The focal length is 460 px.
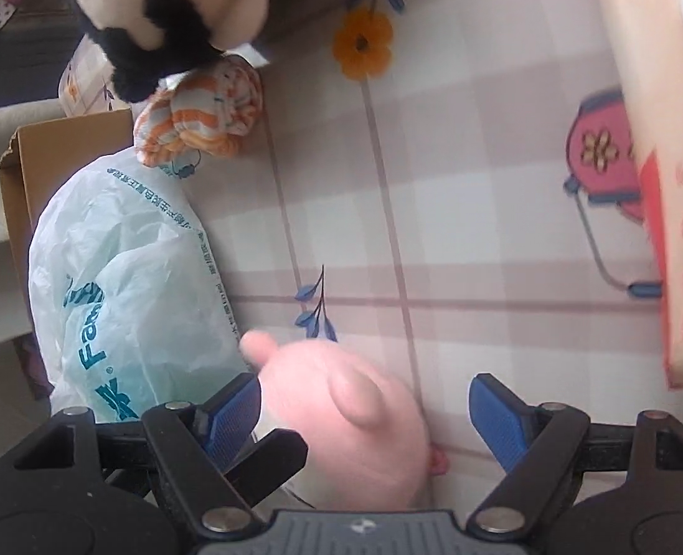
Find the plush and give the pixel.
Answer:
(356,424)

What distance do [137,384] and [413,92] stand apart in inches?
8.48

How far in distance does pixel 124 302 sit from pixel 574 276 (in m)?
0.234

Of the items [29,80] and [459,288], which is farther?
[29,80]

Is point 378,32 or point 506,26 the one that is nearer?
point 506,26

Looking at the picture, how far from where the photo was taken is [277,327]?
0.985 ft

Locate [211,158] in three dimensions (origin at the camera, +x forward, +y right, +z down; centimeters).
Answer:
(30.2, -8.9, -8.1)

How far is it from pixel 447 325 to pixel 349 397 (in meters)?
0.056

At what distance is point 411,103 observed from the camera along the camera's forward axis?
191 mm

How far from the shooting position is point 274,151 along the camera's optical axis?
0.258 m

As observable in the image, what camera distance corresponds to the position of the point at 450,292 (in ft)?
0.672

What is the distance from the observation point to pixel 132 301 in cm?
25.2

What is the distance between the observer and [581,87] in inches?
5.51

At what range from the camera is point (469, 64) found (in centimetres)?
16.7

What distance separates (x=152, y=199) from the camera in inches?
11.36

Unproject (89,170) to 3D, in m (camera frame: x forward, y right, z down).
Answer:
(0.292, -0.181, -0.076)

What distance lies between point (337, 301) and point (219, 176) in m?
0.122

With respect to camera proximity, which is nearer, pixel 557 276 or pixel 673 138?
pixel 673 138
